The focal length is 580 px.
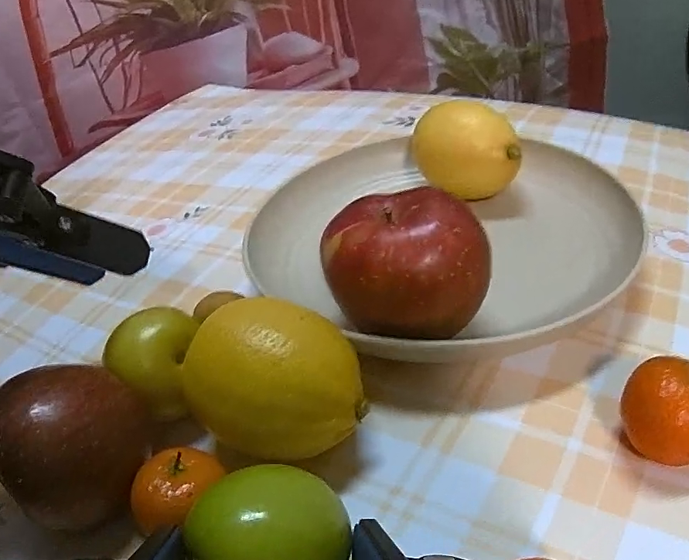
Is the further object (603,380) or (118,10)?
(118,10)

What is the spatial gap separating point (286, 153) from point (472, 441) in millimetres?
303

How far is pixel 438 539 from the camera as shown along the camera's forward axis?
167 mm

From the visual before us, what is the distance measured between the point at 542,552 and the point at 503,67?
0.876 metres

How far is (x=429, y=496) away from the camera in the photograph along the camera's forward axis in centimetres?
18.1

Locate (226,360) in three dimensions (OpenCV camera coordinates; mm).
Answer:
(-37, 25, 181)

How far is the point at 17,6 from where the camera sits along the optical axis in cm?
56.8

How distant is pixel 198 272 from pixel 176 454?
16.0 cm

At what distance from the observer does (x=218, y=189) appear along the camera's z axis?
41.2 centimetres

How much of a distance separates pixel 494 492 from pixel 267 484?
8.7cm

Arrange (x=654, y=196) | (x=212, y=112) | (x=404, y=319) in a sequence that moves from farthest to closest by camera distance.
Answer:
(x=212, y=112)
(x=654, y=196)
(x=404, y=319)

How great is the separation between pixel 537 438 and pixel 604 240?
0.125 meters

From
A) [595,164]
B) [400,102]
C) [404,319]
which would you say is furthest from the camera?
[400,102]

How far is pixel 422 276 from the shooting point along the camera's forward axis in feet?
0.645

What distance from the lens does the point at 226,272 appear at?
315 mm

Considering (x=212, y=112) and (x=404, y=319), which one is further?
(x=212, y=112)

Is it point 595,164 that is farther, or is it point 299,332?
point 595,164

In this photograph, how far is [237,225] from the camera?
35.8cm

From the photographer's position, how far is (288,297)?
0.860 ft

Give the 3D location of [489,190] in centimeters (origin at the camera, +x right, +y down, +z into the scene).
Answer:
(7.8, -5.0, 30.4)

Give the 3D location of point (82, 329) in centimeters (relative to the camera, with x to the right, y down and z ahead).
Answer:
(-14.6, 2.4, 30.0)

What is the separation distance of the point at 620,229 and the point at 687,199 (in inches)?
3.67

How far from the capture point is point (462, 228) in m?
0.202
